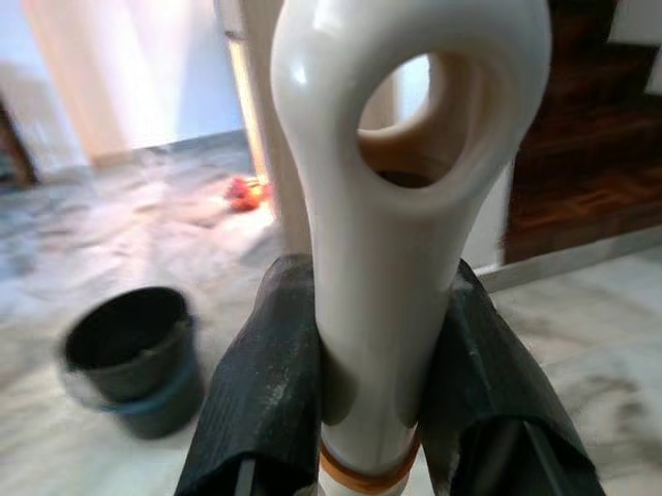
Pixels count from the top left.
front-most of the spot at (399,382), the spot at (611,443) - The spot at (399,382)
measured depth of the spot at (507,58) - 6.8 cm
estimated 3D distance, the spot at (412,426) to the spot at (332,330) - 3.0 cm
